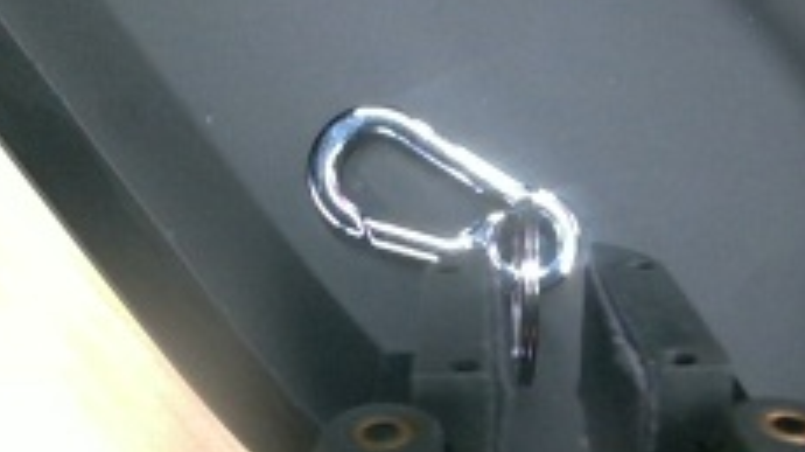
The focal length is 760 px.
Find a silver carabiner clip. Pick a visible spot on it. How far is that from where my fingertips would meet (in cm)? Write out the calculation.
Where the fingertips would meet: at (531, 310), depth ≈ 11.2 cm
Silver carabiner clip: at (362, 124), depth ≈ 13.4 cm
Forward = object depth − fingertip depth = 13.4 − 11.2 = 2.2 cm
Right of the fingertips ≈ -2.8 cm
Down from the fingertips ≈ -3.1 cm
Total distance = √(forward² + right² + down²) = √(2.2² + (-2.8)² + (-3.1)²) = 4.7 cm
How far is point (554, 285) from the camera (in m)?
0.12
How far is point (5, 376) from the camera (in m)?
0.14
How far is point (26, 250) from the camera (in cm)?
13.5
